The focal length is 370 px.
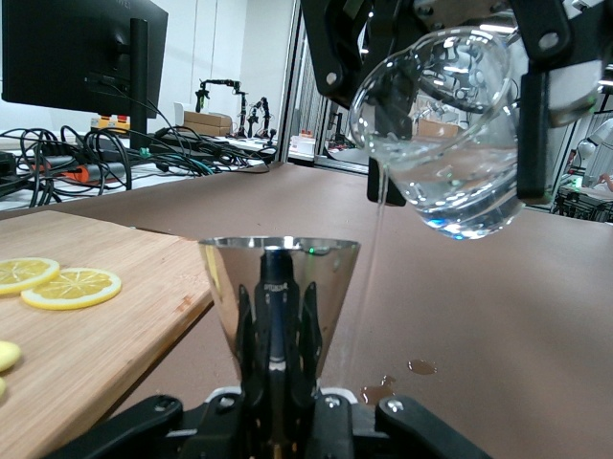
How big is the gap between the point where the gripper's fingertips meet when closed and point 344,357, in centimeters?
10.8

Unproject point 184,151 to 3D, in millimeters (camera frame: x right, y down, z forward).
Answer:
(-361, -237, 1067)

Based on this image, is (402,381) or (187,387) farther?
(402,381)

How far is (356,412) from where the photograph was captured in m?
0.12

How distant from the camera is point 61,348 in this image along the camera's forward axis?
0.20 m

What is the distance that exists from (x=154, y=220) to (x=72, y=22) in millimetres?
573

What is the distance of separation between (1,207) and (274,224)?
34.0cm

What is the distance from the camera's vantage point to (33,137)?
0.67m

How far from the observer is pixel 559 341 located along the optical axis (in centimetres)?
33.8

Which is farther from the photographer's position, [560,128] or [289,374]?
[560,128]

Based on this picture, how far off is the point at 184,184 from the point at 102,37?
0.42 m

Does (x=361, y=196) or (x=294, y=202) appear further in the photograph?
(x=361, y=196)

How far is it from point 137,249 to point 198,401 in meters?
0.19

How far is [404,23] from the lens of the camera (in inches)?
7.71

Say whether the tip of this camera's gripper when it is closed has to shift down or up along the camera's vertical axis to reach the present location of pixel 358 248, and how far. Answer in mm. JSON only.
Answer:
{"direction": "up", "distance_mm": 58}

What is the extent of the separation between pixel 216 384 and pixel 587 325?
38.4 centimetres

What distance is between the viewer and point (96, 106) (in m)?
0.88

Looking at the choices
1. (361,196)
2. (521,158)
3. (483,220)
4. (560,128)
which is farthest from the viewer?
(361,196)

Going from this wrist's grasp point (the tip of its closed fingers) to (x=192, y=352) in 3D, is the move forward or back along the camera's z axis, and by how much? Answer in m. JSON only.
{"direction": "forward", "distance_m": 0.076}

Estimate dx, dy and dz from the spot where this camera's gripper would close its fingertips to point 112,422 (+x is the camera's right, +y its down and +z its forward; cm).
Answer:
(-4.6, -0.8, -5.9)

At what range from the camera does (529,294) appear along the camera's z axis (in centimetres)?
44.9

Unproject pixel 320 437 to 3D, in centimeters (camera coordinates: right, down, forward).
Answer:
(0.3, 5.2, 9.3)

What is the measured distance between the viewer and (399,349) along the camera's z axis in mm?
284

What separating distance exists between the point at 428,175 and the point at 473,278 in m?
0.33

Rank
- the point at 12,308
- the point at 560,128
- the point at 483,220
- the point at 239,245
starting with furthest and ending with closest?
the point at 12,308
the point at 483,220
the point at 560,128
the point at 239,245

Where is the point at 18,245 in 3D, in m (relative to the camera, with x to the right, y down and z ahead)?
(-0.248, 0.010, 0.313)

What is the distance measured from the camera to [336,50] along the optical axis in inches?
7.17
